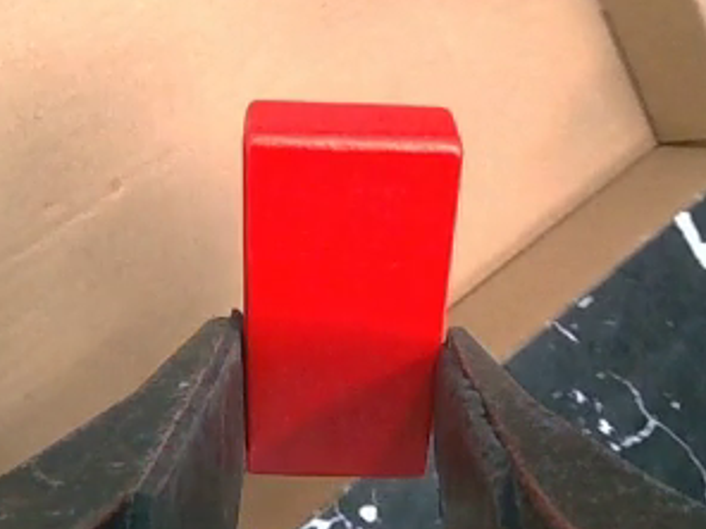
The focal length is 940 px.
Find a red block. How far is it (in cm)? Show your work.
Location: (349, 184)
Opposite edges: (246, 289), (447, 289)
Size in pixels = 447 - 246 = 201 px
Actual size ≈ 2.7 cm
Depth = focal length · actual size / size in pixels = 940 · 2.7 / 201 = 12.6 cm
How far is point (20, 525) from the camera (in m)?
0.070
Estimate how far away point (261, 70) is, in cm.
20.4
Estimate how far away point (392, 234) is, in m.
0.123
